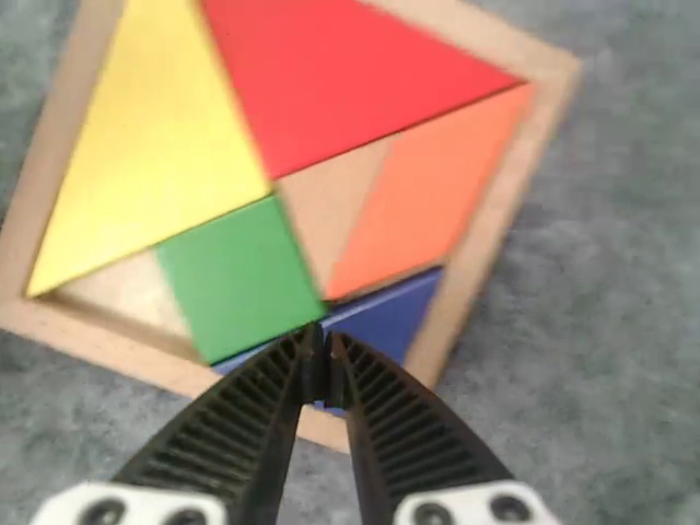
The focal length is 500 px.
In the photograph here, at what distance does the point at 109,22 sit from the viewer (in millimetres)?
124

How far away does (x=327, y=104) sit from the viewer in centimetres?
12.8

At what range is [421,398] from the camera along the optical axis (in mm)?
97

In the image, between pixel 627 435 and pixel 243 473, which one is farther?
pixel 627 435

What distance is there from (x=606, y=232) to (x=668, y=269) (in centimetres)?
2.2

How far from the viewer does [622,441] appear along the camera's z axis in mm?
154

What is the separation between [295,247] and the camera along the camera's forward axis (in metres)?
0.13

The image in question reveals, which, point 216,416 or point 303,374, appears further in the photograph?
point 303,374

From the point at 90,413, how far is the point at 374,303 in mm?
91

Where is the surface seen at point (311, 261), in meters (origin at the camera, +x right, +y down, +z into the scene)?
(-0.009, 0.001, 0.137)

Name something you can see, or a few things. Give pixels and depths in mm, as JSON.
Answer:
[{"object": "yellow triangle", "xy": [165, 176], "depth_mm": 130}, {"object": "green square", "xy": [235, 275], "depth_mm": 135}, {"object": "red triangle", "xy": [340, 77], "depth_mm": 127}]

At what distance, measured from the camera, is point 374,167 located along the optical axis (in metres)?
0.13

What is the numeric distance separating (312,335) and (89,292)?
69mm

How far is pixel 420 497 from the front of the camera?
75 millimetres

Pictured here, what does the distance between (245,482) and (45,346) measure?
0.10m

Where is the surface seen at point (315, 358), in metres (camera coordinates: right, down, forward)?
(-0.007, 0.023, 0.115)

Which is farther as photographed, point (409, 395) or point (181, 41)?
point (181, 41)

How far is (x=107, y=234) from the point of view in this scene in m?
0.13
